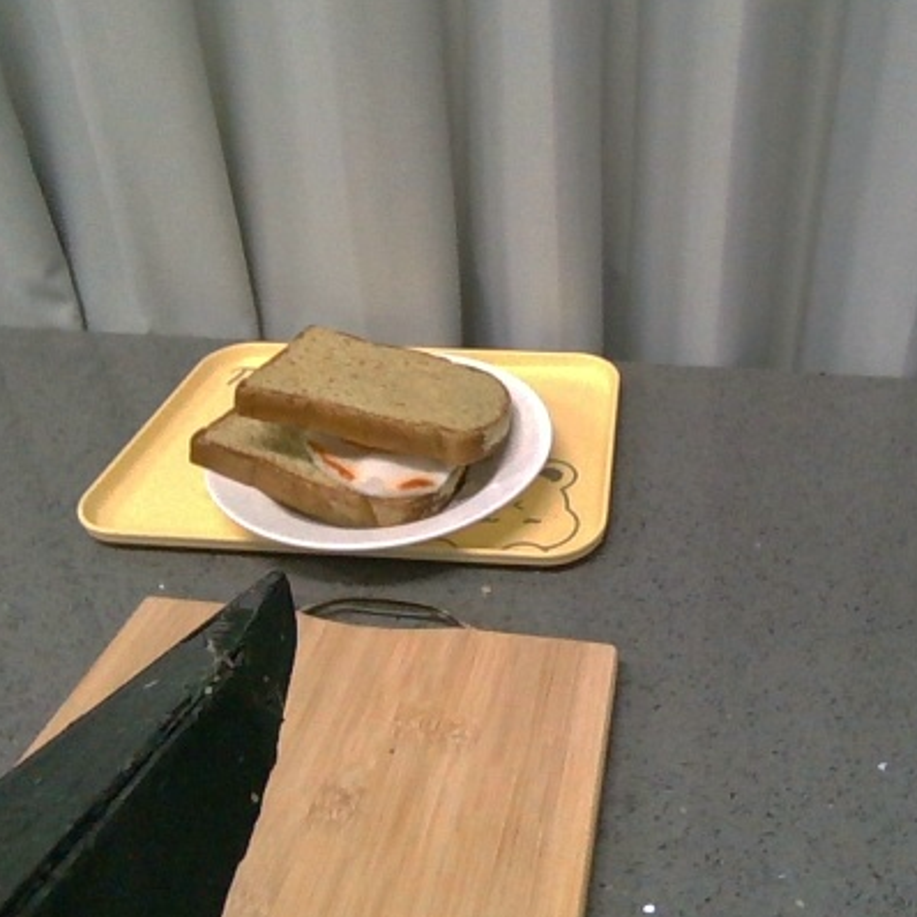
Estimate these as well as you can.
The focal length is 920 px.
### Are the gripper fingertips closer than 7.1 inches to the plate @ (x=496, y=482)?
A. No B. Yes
A. No

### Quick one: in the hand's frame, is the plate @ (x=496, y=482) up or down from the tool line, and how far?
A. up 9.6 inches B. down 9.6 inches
B. down 9.6 inches

